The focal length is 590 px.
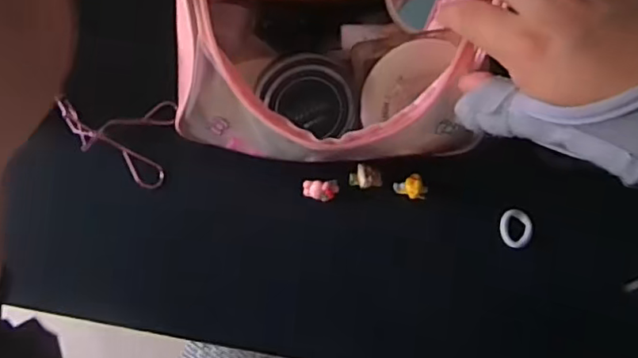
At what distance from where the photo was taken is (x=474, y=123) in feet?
1.07

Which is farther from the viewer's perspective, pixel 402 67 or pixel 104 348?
pixel 104 348

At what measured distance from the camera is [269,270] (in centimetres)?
65.4

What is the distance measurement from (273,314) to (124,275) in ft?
0.54

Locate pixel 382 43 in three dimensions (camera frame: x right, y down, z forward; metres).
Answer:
(0.043, -0.091, 0.395)

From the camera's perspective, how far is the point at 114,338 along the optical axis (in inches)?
46.05

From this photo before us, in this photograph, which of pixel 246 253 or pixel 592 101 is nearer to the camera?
pixel 592 101

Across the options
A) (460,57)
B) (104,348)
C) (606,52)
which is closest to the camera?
(606,52)

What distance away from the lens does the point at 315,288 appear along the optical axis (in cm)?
64.9

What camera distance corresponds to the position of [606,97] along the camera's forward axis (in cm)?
26.8

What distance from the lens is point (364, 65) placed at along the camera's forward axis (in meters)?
0.40

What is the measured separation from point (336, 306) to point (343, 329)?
2.7cm

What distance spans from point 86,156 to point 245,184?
16.6 centimetres

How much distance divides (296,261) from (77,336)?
69.6 cm

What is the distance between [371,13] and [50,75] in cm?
31.8

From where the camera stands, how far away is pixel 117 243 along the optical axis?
1.986ft

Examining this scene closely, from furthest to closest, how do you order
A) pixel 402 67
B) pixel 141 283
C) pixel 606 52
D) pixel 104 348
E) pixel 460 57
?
pixel 104 348 → pixel 141 283 → pixel 402 67 → pixel 460 57 → pixel 606 52

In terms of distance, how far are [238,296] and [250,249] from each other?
0.05 metres

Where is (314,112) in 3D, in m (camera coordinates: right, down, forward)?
(-0.003, -0.044, 0.386)

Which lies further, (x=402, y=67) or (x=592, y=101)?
(x=402, y=67)

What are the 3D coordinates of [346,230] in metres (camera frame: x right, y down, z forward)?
(0.031, 0.057, 0.647)

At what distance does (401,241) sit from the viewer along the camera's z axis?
24.77 inches

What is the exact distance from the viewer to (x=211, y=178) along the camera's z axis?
63.8 cm
